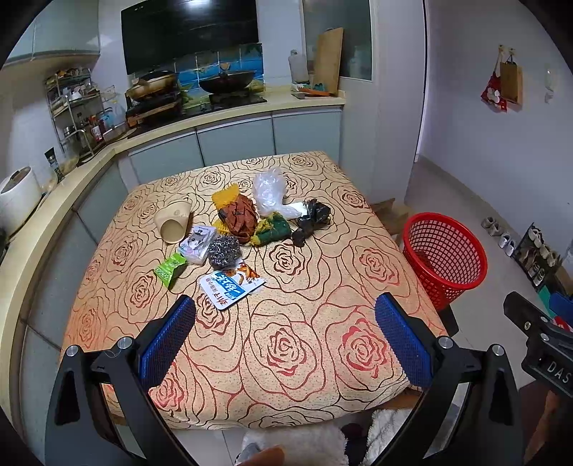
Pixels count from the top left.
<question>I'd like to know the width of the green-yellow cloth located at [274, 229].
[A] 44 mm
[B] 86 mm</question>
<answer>[A]</answer>
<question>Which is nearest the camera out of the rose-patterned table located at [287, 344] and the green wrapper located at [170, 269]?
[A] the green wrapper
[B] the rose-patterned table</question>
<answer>[B]</answer>
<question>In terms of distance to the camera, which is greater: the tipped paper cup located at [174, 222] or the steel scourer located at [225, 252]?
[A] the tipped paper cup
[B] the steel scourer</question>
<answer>[A]</answer>
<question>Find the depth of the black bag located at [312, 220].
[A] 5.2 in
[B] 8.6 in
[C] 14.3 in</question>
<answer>[C]</answer>
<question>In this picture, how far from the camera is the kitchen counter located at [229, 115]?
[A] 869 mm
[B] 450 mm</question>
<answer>[A]</answer>
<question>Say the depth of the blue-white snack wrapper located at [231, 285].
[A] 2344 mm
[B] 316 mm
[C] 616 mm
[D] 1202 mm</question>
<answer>[B]</answer>
